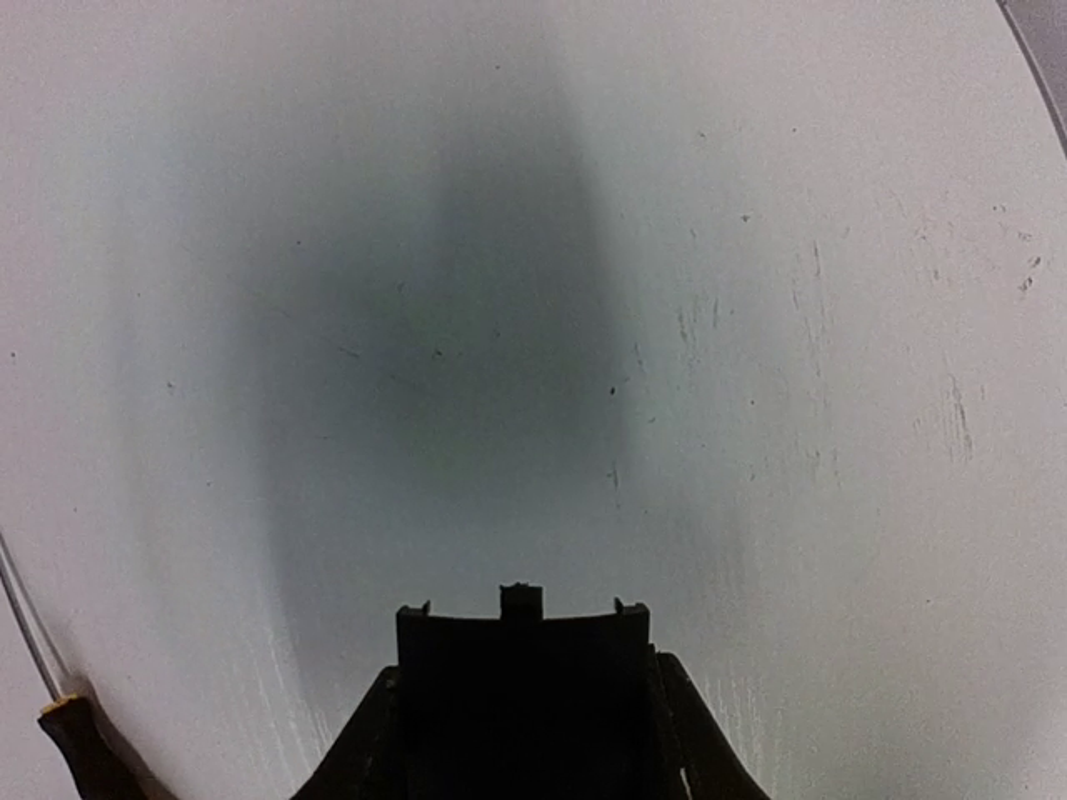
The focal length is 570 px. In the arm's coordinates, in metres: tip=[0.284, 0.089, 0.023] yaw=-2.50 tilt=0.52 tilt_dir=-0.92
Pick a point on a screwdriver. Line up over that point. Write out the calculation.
Screwdriver: pixel (102, 775)
Spot straight below the gripper: (517, 693)
Gap right in the picture: about -0.122 m
Gap up in the picture: about -0.053 m
Picture right, in the arm's axes = (cos(yaw), sin(yaw)) = (cos(-2.50), sin(-2.50)) = (-0.801, -0.598)
Picture up, in the arm's axes = (-sin(yaw), cos(yaw)) = (0.598, -0.801)
Move = gap right * picture right + gap up * picture up = -0.122 * (-0.801, -0.598) + (-0.053) * (0.598, -0.801) = (0.066, 0.115) m
Target = tip + move = (0.284, 0.089) + (0.066, 0.115) = (0.350, 0.204) m
Distance to move = sqrt(0.066^2 + 0.115^2) = 0.133 m
Lined up to begin with (within 0.02 m)? 0.133 >= 0.02, so no
